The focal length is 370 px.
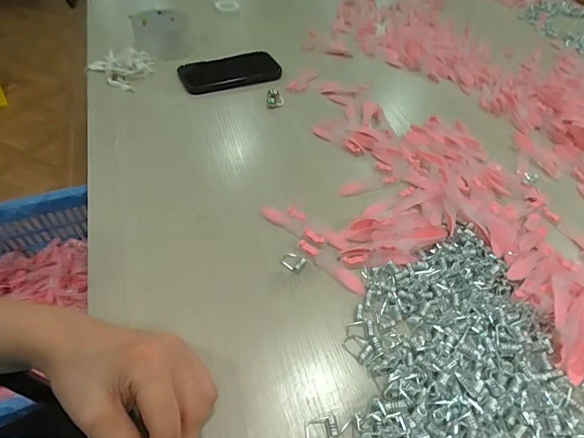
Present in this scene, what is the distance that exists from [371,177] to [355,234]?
3.82 inches

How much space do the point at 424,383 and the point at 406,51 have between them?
58.3 centimetres

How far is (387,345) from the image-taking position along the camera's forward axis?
0.998ft

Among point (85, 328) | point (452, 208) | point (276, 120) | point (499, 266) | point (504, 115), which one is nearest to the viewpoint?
point (85, 328)

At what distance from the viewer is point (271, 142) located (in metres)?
0.484

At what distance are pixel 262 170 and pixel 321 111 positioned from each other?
0.129m

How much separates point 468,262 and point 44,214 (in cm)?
84.5

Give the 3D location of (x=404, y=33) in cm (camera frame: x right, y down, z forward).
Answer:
(21.6, -35.5, 70.7)

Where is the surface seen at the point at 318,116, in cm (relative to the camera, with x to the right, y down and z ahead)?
(3.7, -13.9, 50.2)

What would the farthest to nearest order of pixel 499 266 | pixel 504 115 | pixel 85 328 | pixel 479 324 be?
1. pixel 504 115
2. pixel 499 266
3. pixel 479 324
4. pixel 85 328

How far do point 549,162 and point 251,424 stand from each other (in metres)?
0.488

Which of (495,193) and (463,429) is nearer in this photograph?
(463,429)

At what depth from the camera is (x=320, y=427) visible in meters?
0.265

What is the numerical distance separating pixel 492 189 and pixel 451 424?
278 mm

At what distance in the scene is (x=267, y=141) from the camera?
19.11 inches

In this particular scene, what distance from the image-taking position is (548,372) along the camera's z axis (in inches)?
11.74

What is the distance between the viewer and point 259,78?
55.0cm

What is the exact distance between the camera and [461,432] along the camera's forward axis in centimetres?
26.3

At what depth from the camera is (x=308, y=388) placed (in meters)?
0.280

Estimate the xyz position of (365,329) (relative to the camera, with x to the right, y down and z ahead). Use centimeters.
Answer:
(6.2, 9.4, 31.3)

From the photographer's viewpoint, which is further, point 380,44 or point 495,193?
point 380,44

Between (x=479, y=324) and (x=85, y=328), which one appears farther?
(x=479, y=324)

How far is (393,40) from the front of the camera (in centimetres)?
68.9
